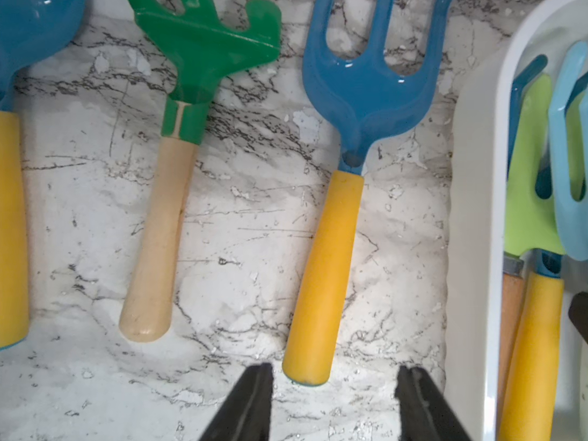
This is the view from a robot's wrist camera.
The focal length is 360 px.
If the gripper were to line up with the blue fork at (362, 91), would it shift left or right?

Right!

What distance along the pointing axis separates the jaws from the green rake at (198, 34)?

12.3 cm ahead.

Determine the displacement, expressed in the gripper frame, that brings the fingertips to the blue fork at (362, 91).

The TCP reaches the blue fork at (362, 91) after a tool-frame translation of 1.6 cm to the right, 4.1 cm up and 12.5 cm forward.

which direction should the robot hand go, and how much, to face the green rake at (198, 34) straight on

6.5 cm to the left and 6.7 cm up, roughly.

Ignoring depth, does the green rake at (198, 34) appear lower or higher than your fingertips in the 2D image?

In the 2D image, the green rake at (198, 34) appears higher than the fingertips.

